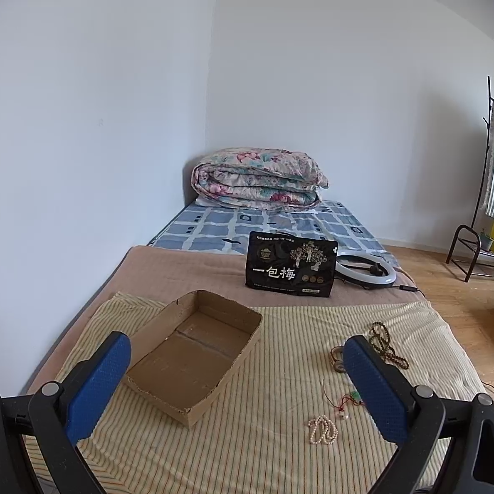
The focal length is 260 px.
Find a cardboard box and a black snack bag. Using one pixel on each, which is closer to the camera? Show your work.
Cardboard box: pixel (186, 353), depth ≈ 46.4 cm
Black snack bag: pixel (283, 263), depth ≈ 66.2 cm
Depths: 46.4 < 66.2
Closer: cardboard box
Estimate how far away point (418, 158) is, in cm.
153.1
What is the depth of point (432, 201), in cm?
165.9
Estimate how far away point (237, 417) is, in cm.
35.5
